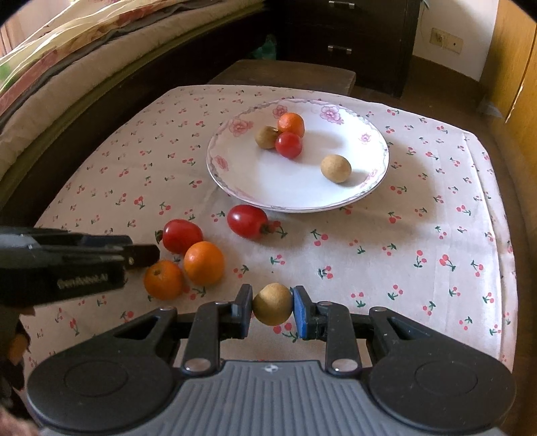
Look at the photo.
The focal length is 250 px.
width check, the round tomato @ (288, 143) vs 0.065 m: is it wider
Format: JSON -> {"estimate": false}
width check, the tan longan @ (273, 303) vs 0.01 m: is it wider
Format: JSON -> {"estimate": true}
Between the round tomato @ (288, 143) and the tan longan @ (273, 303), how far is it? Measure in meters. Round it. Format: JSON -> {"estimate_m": 0.18}
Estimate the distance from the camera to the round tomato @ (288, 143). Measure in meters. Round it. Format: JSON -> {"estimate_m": 0.25}
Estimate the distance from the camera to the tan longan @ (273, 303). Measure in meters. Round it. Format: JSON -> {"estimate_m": 0.13}
